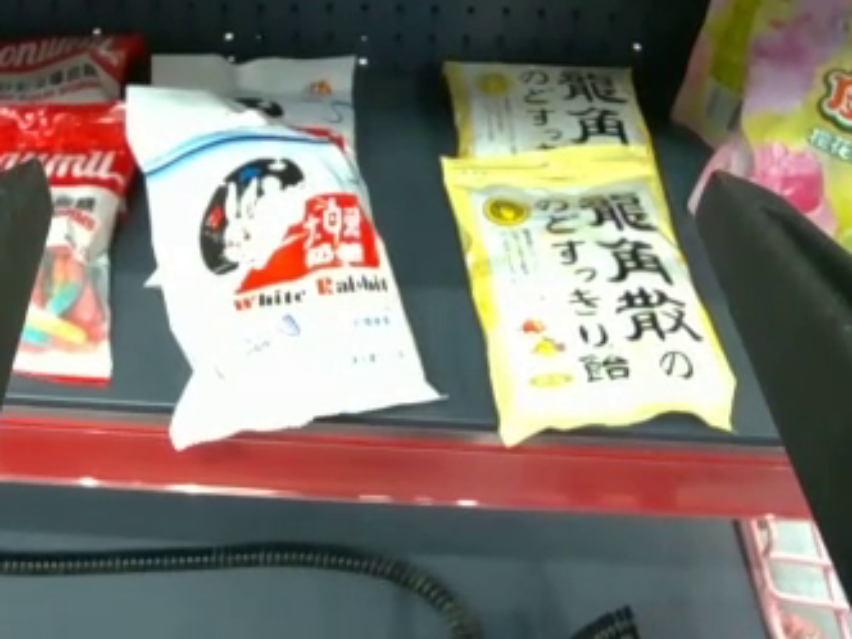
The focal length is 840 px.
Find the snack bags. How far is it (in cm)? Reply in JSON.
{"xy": [268, 257], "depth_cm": 41.7}
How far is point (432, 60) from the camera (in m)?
0.562
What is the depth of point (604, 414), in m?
0.387
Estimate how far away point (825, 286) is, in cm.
10.0
